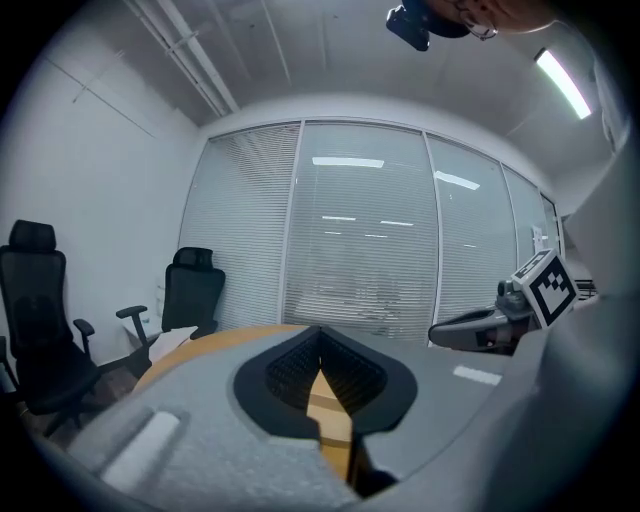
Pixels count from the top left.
Could you estimate how far the spot at (287, 216) is from the camera?
A. 105.4 cm B. 38.7 cm C. 63.9 cm
Answer:
A
Quick check: how far is the spot at (372, 182) from the spot at (219, 328)?
A. 168.1 cm B. 97.7 cm C. 56.8 cm
Answer:
A
Distance from the spot at (358, 251) to the spot at (211, 297)?
A. 212.3 cm B. 111.1 cm
Answer:
B
From the camera, how far is the spot at (211, 297)?
A. 57.7 cm B. 35.2 cm C. 21.5 cm D. 94.5 cm
Answer:
D
